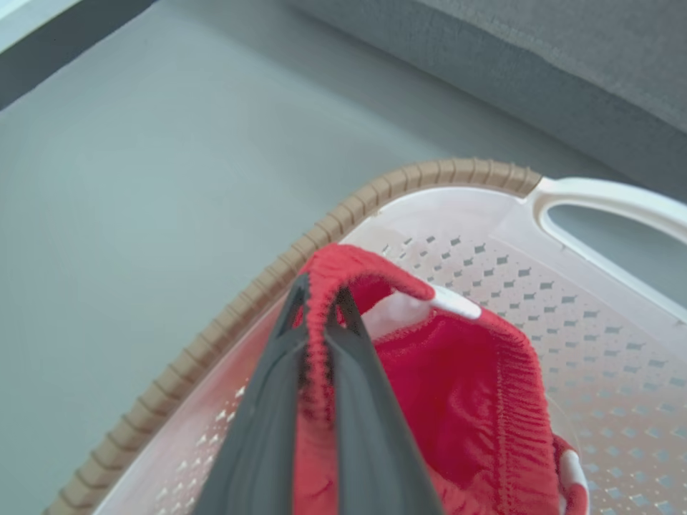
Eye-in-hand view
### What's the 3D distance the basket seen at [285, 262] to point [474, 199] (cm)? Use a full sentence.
In the real scene, the basket seen at [285, 262] and point [474, 199] are separated by 9.6cm, point to point.

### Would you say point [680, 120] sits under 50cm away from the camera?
Yes

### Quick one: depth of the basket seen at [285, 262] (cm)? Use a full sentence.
The range from the camera to the basket seen at [285, 262] is 13.1cm.

